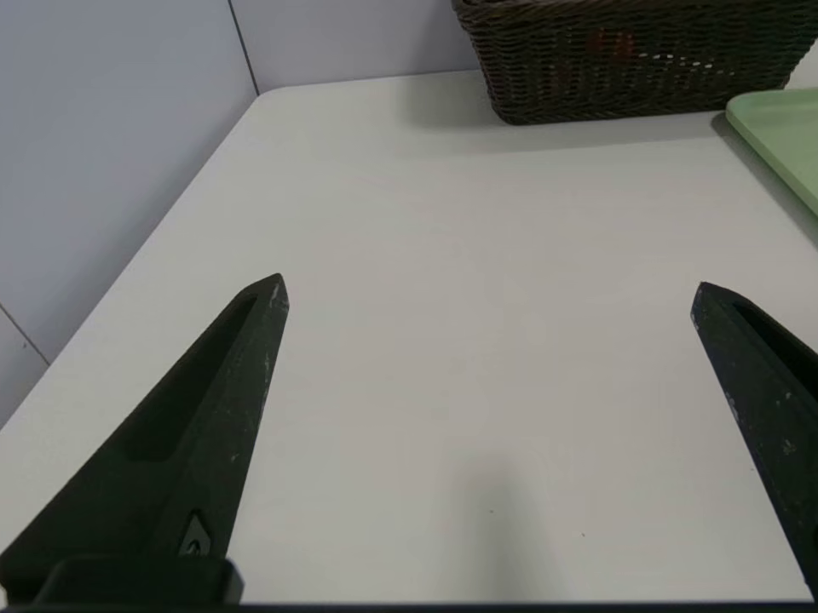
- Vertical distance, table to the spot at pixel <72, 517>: 13.0 cm.
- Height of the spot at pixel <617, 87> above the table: 2.9 cm.
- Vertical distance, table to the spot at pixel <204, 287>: 0.0 cm.
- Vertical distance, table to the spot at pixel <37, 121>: 9.1 cm.
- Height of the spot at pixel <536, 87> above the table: 3.4 cm.
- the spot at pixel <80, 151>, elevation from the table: 6.5 cm.
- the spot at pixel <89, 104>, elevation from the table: 8.3 cm.
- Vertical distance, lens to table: 18.6 cm.
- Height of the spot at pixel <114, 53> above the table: 10.0 cm.
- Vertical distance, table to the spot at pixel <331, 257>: 0.0 cm.
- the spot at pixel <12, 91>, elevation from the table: 10.9 cm.
